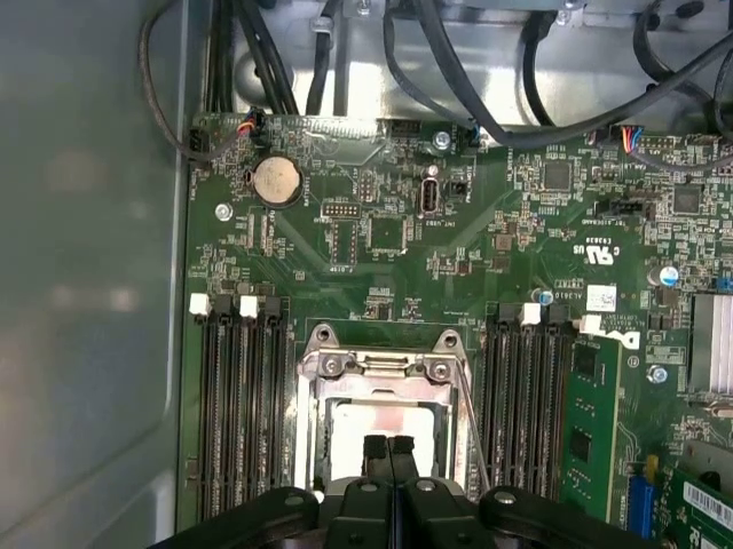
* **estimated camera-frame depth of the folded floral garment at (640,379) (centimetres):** folded floral garment not visible
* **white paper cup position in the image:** can't see any white paper cup
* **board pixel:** (388,253)
